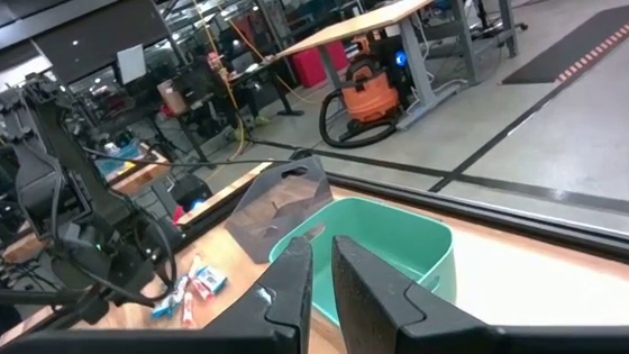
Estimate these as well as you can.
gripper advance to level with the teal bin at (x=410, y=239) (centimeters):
28.3
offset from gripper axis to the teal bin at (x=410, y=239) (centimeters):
right by 12.4, down by 14.6
